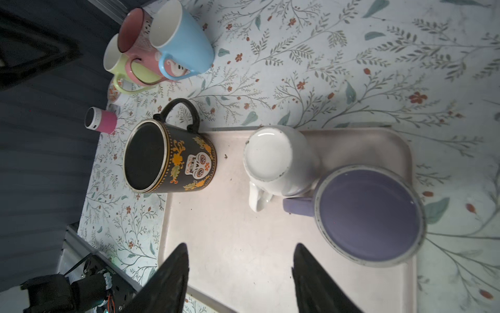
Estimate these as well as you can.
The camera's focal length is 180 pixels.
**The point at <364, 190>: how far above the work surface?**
Its height is 9.0 cm.

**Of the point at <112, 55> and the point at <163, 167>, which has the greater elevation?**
The point at <163, 167> is higher.

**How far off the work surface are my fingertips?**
The tips are 17.7 cm up.

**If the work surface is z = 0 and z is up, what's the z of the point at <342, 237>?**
It's 8.9 cm up.

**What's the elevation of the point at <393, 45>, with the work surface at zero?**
It's 0.0 cm up.

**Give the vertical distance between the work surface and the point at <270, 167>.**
It's 10.5 cm up.

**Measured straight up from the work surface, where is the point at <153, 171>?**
Its height is 11.4 cm.

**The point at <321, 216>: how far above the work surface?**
Its height is 8.9 cm.

